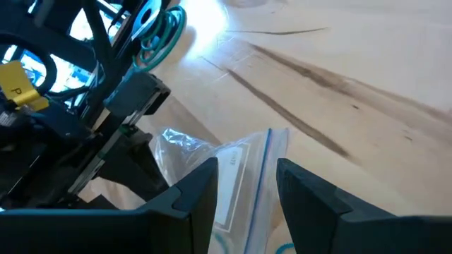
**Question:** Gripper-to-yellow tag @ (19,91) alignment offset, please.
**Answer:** I'd say 135 mm left and 30 mm up.

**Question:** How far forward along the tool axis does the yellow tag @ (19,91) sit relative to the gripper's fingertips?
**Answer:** About 37 mm.

